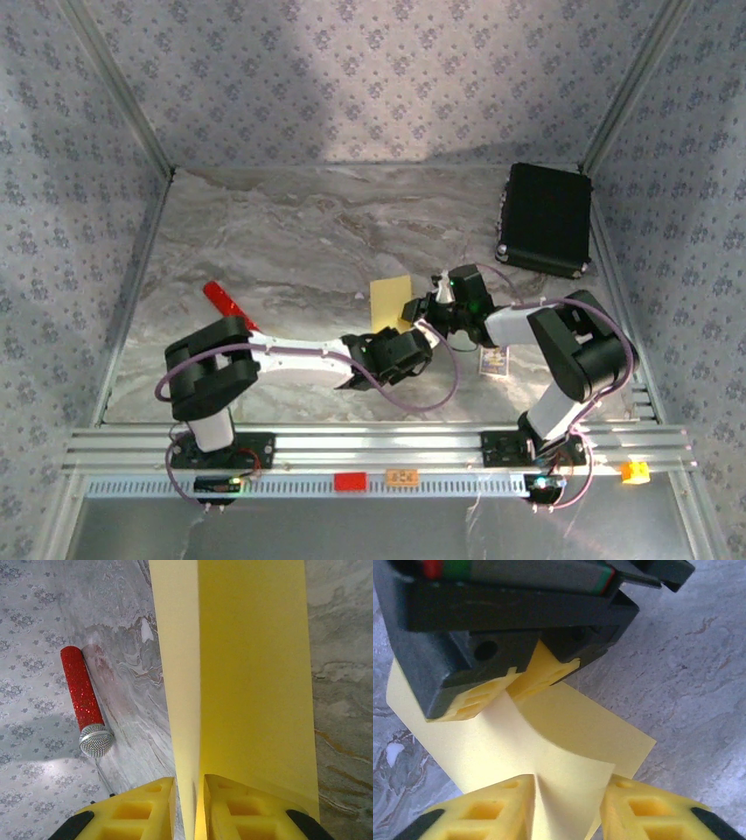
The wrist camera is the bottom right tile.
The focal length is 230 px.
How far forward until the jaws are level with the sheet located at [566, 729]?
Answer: Around 4.0 cm
